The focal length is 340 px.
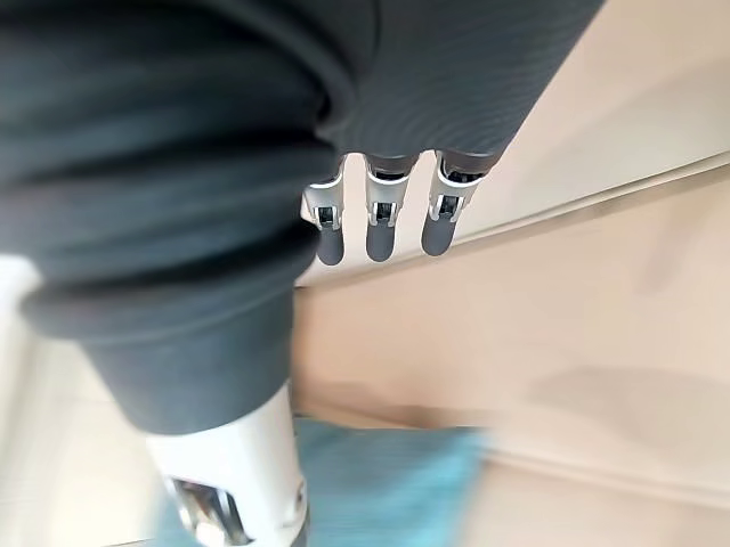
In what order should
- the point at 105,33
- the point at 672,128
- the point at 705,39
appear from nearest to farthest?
the point at 105,33, the point at 705,39, the point at 672,128

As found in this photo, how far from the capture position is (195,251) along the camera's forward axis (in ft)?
0.167

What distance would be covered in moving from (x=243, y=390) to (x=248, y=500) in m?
0.030

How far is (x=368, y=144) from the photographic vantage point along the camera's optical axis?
0.079 m

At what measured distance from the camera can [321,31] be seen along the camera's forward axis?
0.046 m

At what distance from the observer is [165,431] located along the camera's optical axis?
0.206 feet

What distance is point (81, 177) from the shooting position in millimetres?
43

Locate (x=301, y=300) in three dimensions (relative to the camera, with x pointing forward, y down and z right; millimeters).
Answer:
(629, 25, -99)

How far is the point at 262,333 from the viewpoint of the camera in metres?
0.062

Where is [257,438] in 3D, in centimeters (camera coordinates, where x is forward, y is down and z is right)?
(6.8, 3.0, -2.0)

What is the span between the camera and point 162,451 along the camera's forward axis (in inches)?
2.58

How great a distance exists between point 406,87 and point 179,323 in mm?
55

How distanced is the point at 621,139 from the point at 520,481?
248mm

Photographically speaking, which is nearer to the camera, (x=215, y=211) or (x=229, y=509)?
(x=215, y=211)

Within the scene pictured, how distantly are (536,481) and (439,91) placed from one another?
0.297 meters

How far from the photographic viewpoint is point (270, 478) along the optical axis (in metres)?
0.075

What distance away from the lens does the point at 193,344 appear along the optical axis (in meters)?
0.055

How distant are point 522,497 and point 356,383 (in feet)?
0.821

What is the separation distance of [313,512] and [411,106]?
0.343m

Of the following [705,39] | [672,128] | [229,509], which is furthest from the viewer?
[672,128]

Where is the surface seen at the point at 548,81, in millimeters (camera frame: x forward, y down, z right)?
(69, -41, 39)

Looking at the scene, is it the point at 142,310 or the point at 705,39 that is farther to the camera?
the point at 705,39

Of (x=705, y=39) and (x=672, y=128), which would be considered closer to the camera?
(x=705, y=39)
